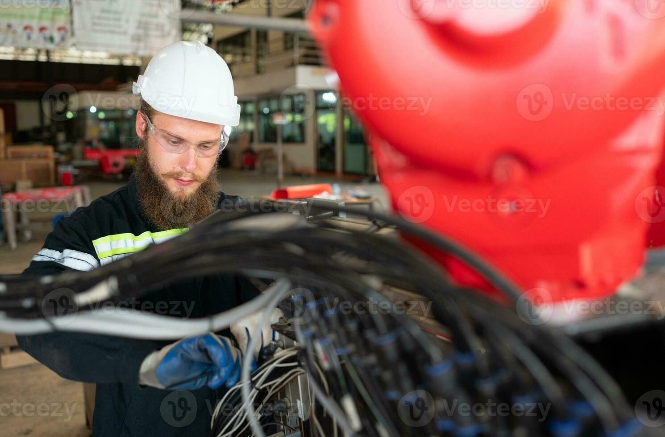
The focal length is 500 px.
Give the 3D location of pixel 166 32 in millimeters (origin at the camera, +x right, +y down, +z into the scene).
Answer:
(-1619, -1820, 4848)

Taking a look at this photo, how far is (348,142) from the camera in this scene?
13172 millimetres

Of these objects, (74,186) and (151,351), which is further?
(74,186)

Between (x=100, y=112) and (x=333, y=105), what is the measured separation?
6257mm

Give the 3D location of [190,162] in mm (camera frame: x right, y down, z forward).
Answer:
(-416, -164, 1454)

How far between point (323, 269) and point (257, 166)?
1619 centimetres

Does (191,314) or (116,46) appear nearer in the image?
(191,314)

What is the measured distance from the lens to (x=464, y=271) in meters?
0.59

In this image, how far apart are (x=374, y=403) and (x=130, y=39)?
5025mm

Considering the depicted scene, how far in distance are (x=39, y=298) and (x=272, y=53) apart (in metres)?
14.9

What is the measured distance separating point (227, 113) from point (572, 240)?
1.06 m

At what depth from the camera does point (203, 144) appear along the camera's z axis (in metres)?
1.46

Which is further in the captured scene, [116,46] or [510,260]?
[116,46]

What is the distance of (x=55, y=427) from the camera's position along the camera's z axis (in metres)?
2.76

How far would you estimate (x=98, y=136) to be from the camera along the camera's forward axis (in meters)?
13.4

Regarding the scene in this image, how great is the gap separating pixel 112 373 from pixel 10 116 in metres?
27.2

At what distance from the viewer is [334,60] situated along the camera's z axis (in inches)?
21.2

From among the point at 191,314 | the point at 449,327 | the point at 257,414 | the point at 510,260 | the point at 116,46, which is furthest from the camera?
the point at 116,46

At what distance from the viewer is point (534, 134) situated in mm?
520

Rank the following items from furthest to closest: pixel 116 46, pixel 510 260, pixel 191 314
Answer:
pixel 116 46 → pixel 191 314 → pixel 510 260

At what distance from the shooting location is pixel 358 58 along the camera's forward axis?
0.51m

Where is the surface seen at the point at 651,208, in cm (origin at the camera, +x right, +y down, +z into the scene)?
(46, -1, 72)

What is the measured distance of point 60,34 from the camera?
488 centimetres
